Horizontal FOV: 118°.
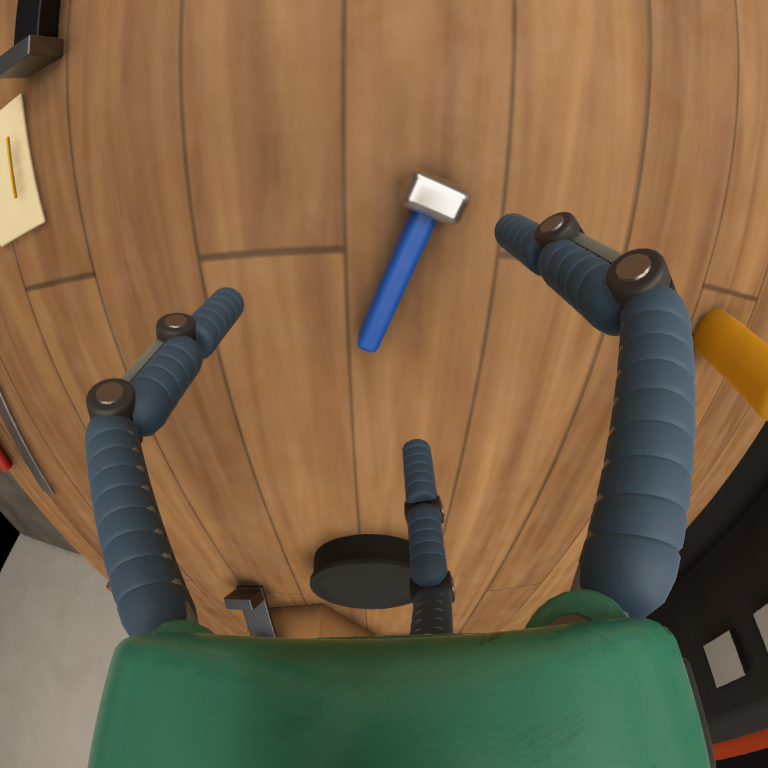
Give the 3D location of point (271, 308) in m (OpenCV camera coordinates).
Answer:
(-0.094, -0.063, 0.297)

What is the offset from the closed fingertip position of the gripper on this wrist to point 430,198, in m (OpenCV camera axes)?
(0.029, -0.095, 0.048)

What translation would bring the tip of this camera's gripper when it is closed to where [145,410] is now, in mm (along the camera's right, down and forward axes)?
(-64, 28, -80)

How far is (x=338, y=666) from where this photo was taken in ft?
0.072

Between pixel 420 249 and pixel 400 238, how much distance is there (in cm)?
1.6

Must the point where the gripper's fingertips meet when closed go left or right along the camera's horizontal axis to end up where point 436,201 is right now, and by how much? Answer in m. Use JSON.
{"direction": "right", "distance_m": 0.033}

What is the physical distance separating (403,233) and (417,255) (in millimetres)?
18

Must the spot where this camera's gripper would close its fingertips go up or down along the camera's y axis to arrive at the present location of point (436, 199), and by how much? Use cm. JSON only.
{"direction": "up", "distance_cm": 9.5}

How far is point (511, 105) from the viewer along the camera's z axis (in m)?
0.203

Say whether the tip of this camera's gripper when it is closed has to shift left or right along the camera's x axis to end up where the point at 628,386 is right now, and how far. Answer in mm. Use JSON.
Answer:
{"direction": "right", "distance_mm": 40}

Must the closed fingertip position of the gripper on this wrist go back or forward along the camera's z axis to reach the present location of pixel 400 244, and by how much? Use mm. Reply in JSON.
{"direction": "forward", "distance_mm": 78}

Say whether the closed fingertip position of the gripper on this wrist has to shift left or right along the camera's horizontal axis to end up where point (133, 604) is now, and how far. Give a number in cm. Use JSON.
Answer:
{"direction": "left", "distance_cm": 4.4}

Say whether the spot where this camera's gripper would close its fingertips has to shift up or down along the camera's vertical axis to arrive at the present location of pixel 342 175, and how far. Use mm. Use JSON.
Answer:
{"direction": "up", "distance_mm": 127}

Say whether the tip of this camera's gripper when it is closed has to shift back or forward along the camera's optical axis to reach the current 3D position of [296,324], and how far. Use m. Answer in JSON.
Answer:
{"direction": "forward", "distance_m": 0.140}

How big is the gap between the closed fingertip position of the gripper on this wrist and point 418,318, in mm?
146

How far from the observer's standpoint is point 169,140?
208 mm

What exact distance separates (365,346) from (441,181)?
136mm

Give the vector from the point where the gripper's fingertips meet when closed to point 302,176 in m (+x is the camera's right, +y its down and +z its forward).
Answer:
(-0.059, -0.128, 0.070)

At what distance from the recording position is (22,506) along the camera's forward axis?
6.979 feet

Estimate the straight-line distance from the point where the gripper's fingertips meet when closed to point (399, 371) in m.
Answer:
0.171
